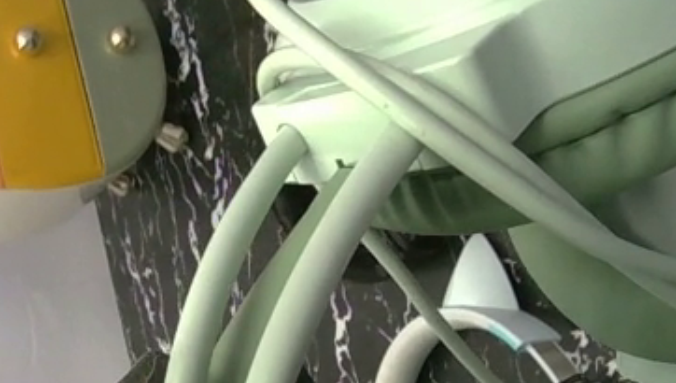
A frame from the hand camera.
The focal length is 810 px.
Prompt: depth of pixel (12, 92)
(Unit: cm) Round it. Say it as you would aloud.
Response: Sixty-one centimetres.

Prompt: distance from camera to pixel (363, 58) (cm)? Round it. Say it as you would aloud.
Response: Twelve centimetres.

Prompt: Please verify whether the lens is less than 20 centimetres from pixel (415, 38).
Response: Yep.

